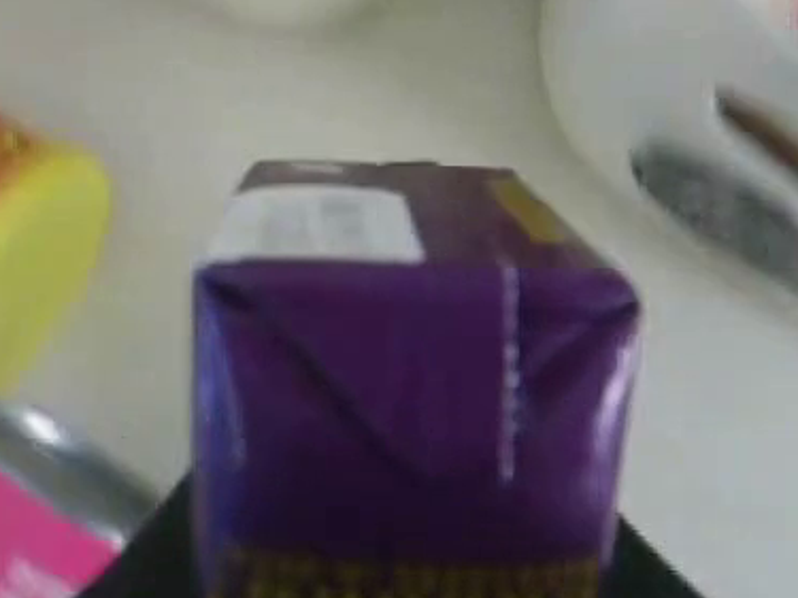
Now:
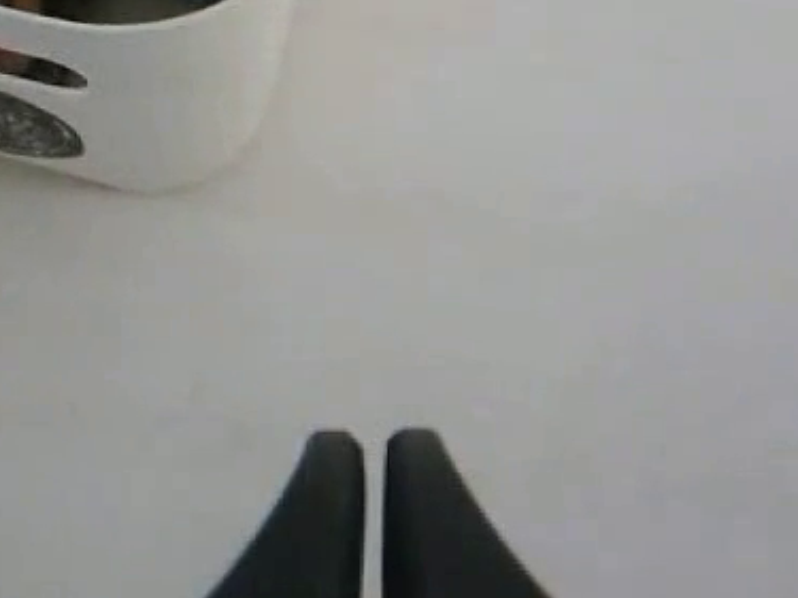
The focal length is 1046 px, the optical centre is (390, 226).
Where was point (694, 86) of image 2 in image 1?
out of view
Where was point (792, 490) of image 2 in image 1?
out of view
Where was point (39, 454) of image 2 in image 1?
out of view
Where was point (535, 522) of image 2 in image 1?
out of view
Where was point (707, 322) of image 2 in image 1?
out of view
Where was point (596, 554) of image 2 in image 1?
out of view
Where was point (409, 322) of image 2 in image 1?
out of view
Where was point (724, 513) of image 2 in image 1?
out of view
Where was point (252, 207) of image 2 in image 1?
out of view
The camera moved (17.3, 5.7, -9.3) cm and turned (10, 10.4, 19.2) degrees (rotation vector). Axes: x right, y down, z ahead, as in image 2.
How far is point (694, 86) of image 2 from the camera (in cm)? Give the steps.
In image 1: out of view, so can't triangulate
Estimated depth ~ 43.6 cm
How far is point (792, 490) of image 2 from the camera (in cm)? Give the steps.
In image 1: out of view, so can't triangulate
Estimated depth ~ 38.8 cm
